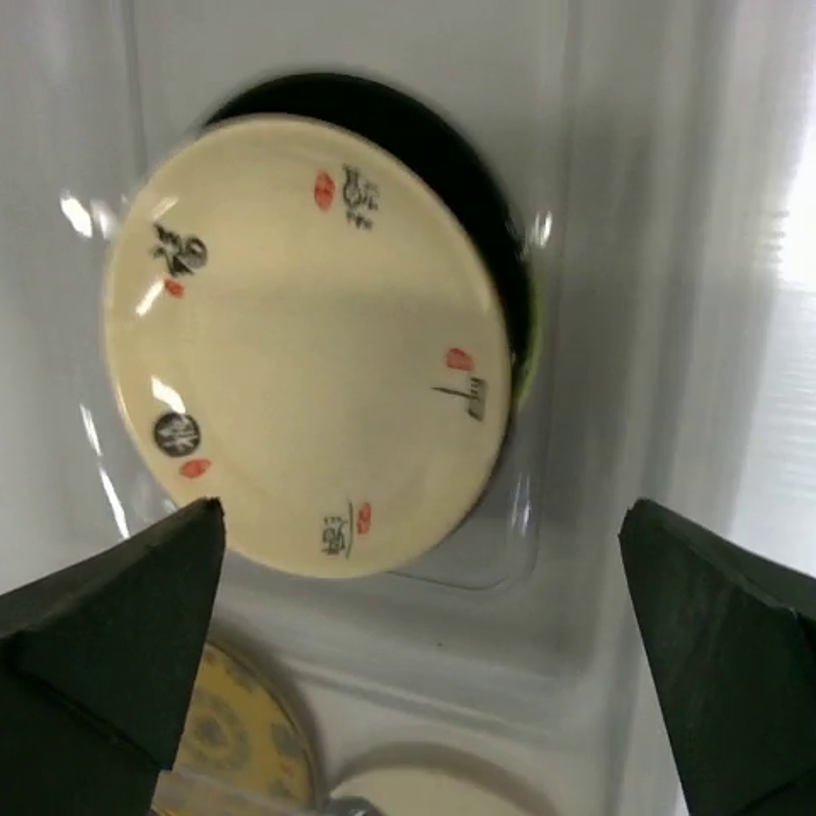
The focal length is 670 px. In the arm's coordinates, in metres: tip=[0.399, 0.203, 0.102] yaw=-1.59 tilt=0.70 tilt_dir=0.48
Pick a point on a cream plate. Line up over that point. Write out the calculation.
Cream plate: pixel (308, 352)
Going straight down, the gripper lands at: (497, 442)
Error right in the picture ≈ -0.067 m
Error up in the picture ≈ 0.023 m
Picture right, in the arm's axes = (cos(yaw), sin(yaw)) = (cos(-1.59), sin(-1.59)) = (-0.019, -1.000)
Picture up, in the arm's axes = (-sin(yaw), cos(yaw)) = (1.000, -0.019)
Move = error right · picture right + error up · picture up = -0.067 · (-0.019, -1.000) + 0.023 · (1.000, -0.019) = (0.024, 0.067) m
New position = tip + move = (0.399, 0.203) + (0.024, 0.067) = (0.423, 0.270) m
Distance to move = √(0.024² + 0.067²) = 0.071 m
Lined up to begin with (within 0.02 m)? 0.071 ≥ 0.02, so no
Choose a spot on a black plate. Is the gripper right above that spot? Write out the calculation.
Black plate: pixel (361, 106)
Going straight down, the gripper lands at: (497, 442)
Error right in the picture ≈ -0.049 m
Error up in the picture ≈ 0.100 m
Picture right, in the arm's axes = (cos(yaw), sin(yaw)) = (cos(-1.59), sin(-1.59)) = (-0.019, -1.000)
Picture up, in the arm's axes = (-sin(yaw), cos(yaw)) = (1.000, -0.019)
Move = error right · picture right + error up · picture up = -0.049 · (-0.019, -1.000) + 0.100 · (1.000, -0.019) = (0.101, 0.047) m
New position = tip + move = (0.399, 0.203) + (0.101, 0.047) = (0.500, 0.250) m
Distance to move = √(0.101² + 0.047²) = 0.111 m
Lined up (within 0.02 m)? 0.111 ≥ 0.02, so no
